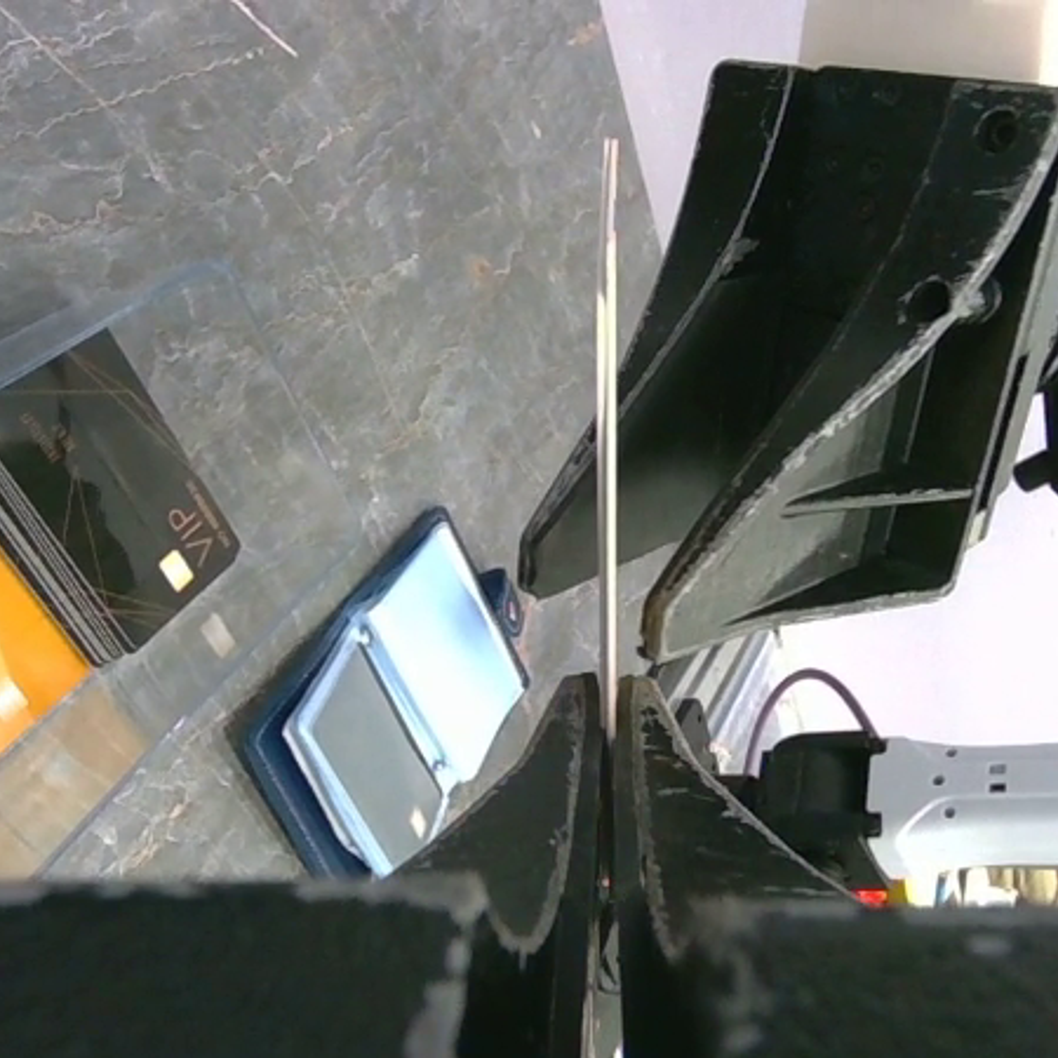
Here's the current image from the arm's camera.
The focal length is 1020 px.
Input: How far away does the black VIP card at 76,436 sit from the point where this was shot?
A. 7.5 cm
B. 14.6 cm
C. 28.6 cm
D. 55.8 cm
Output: C
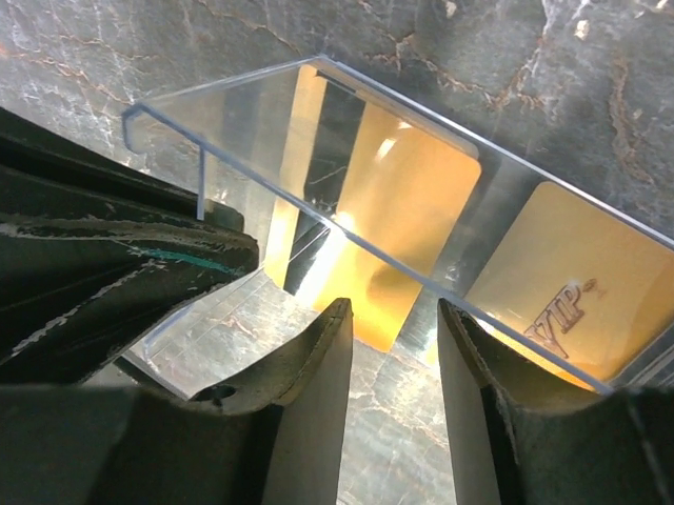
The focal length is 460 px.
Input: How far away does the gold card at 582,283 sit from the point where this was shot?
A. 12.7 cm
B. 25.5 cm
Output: A
